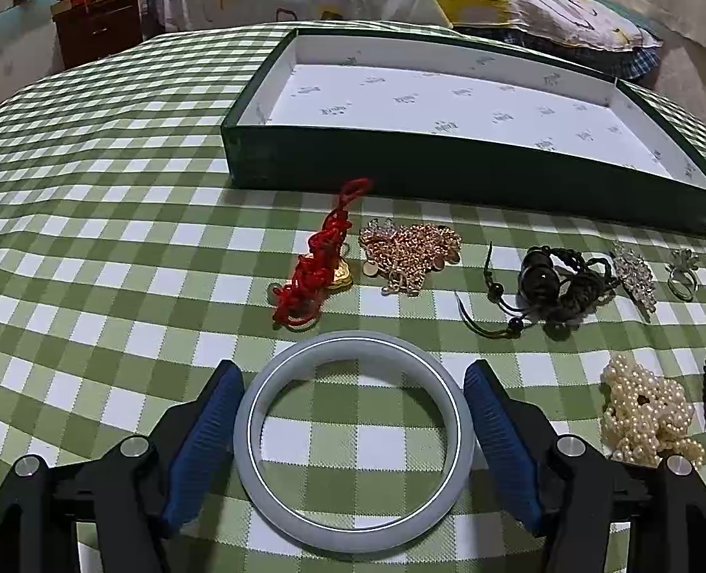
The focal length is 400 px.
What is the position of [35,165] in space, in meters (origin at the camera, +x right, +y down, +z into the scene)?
(-0.232, -0.085, 0.212)

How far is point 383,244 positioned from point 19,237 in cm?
19.9

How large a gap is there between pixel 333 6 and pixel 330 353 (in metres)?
0.754

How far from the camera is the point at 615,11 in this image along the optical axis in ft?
3.656

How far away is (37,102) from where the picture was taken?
0.301 m

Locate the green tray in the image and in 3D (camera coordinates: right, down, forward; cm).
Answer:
(458, 173), at (5.0, -5.3, 18.0)

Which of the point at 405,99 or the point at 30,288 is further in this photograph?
the point at 405,99

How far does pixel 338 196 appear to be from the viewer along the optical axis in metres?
0.192

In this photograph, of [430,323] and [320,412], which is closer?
[320,412]

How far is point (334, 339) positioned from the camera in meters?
0.128

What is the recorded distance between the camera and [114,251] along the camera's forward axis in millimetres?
160

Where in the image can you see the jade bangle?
(354, 442)

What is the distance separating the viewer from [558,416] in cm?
12.0

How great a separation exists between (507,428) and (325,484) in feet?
0.180

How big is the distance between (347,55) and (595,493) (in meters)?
0.361

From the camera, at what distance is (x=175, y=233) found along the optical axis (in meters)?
0.170

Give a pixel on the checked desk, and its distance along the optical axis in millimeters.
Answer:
(51, 250), 158 millimeters

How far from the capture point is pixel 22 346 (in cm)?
12.2

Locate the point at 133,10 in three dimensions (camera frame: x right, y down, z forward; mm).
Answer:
(-1104, -1357, 1404)

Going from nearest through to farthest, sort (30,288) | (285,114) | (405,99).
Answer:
(30,288), (285,114), (405,99)
